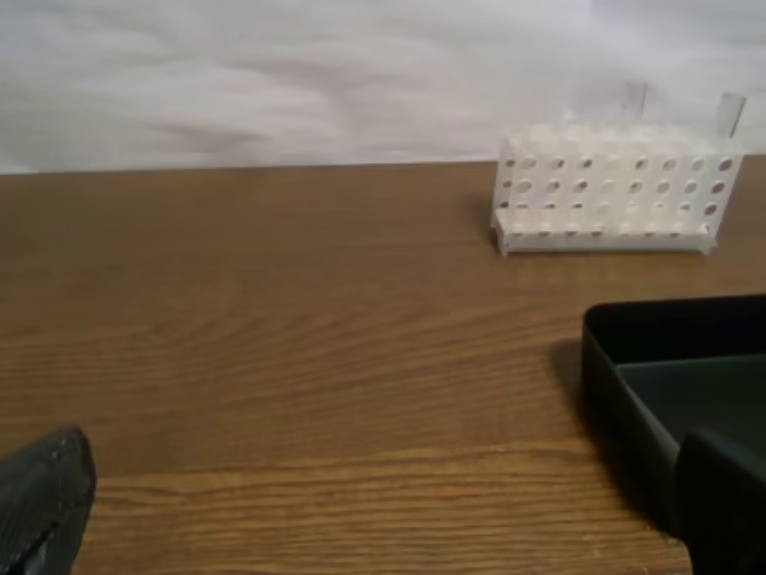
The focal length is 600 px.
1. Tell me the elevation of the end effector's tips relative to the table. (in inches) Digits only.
6.7
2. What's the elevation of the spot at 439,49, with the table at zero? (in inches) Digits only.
4.7
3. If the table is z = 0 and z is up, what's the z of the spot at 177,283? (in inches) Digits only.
0.0
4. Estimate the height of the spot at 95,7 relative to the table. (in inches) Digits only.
6.2
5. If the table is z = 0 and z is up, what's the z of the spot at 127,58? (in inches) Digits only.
4.4
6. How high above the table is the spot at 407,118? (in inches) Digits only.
1.9
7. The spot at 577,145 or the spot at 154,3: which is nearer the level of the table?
spot at 577,145
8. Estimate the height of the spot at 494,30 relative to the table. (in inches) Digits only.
5.4
